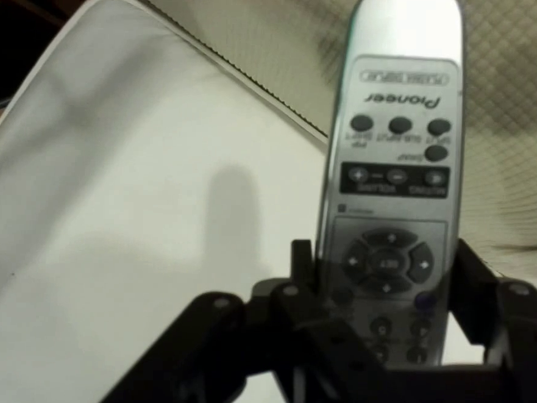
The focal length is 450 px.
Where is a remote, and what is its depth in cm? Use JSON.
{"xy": [399, 91], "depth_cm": 14.0}
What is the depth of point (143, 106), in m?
0.411
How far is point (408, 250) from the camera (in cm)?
14.0
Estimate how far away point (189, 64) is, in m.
0.409
